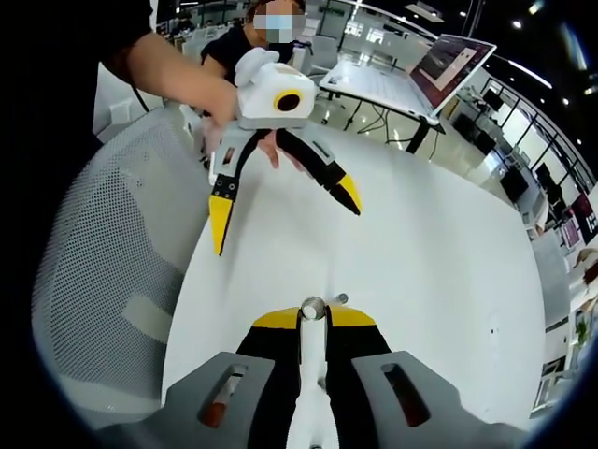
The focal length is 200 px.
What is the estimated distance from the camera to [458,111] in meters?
3.062

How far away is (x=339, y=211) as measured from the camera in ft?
1.071

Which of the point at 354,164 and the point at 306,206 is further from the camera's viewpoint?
the point at 354,164

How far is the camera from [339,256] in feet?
0.921

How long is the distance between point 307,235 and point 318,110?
2.038m

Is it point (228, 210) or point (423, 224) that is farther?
point (423, 224)

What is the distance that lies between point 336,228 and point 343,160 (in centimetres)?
17.7

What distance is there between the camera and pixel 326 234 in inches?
11.71

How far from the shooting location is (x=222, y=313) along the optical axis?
0.207 metres

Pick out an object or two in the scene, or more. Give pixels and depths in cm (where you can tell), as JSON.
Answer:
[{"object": "spring", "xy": [313, 307], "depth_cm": 11.9}, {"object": "mesh chair", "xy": [113, 271]}]

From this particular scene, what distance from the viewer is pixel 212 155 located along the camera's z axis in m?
0.167

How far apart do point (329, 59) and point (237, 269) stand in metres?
2.258

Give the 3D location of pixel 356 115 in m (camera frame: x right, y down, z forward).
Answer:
(0.576, -1.244, 2.046)

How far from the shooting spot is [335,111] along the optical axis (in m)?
1.969

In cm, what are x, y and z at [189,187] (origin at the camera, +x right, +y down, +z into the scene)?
(-17.1, -4.9, 24.8)

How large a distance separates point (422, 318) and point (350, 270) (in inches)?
5.76

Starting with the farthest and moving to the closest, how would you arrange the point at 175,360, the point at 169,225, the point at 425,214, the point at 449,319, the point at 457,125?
the point at 457,125 → the point at 425,214 → the point at 449,319 → the point at 169,225 → the point at 175,360

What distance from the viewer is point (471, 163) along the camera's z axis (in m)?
2.519
